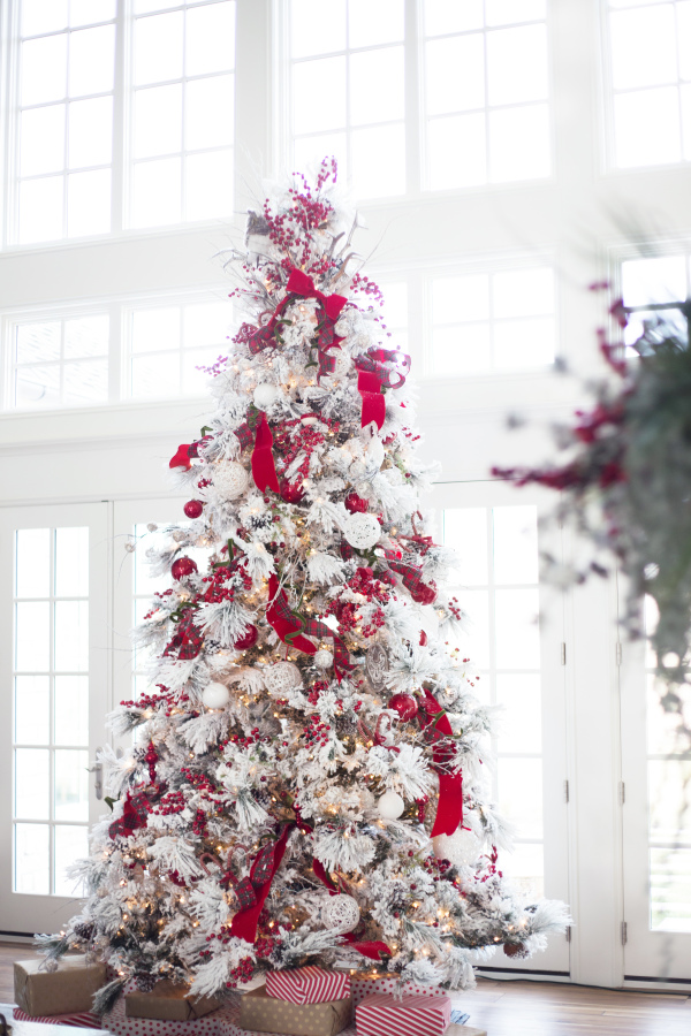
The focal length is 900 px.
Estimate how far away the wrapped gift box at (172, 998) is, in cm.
276.0
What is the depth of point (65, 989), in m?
2.865
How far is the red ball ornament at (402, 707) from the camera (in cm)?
269.2
